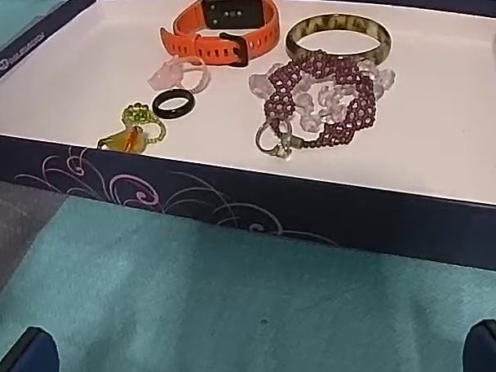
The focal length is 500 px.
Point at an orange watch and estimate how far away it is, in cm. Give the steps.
Position in the image: (216, 48)
Endpoints: (161, 33), (279, 29)
Size in pixels = √((279 − 161)² + (33 − 29)²) = 118 px
True size ≈ 7.1 cm
Depth = focal length × true size / size in pixels = 500 × 7.1 / 118 = 30.1 cm
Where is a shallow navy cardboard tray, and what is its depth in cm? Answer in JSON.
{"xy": [338, 214], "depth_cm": 16.8}
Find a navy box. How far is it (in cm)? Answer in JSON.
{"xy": [452, 174], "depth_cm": 20.2}
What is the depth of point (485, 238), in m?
0.154
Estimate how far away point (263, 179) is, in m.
0.168
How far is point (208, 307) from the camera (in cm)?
16.8
